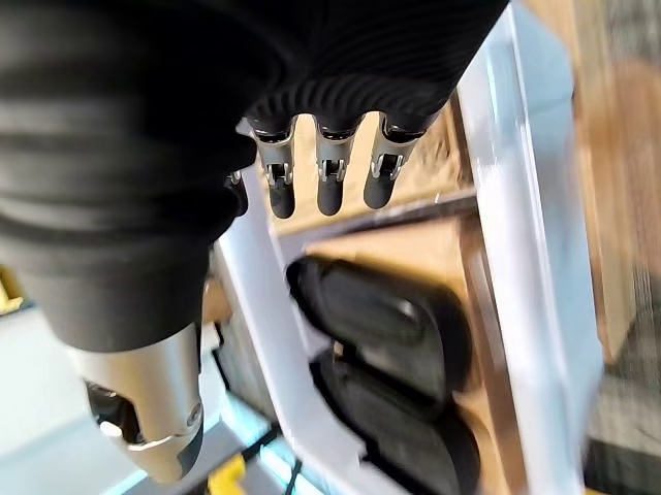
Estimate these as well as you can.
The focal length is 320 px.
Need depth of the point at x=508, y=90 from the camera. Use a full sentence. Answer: The z-distance from the camera to the point at x=508, y=90 is 19.4 cm.
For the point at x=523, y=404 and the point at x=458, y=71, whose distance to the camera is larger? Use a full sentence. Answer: Of the point at x=523, y=404 and the point at x=458, y=71, the camera is farther from the point at x=523, y=404.
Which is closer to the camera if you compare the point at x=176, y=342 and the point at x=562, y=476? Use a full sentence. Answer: Between the point at x=176, y=342 and the point at x=562, y=476, the lens is nearest to the point at x=176, y=342.
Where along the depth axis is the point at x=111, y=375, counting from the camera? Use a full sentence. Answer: The range from the camera to the point at x=111, y=375 is 6.6 cm.
